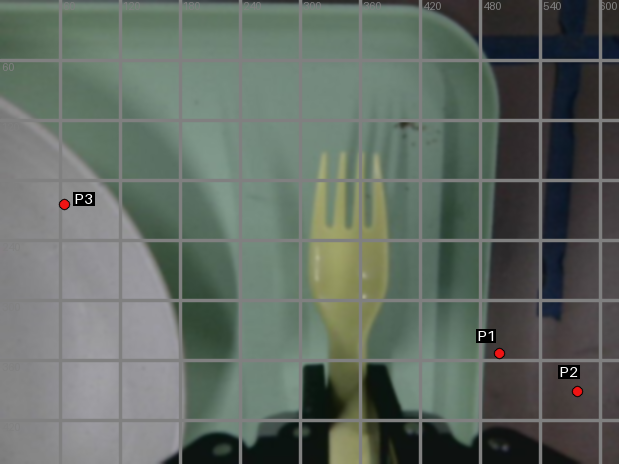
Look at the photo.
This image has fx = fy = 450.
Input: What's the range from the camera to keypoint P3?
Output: 5.9 inches
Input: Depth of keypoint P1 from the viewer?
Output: 7.1 inches
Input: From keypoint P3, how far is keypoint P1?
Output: 6.7 inches
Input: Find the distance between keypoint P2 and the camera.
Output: 7.4 inches
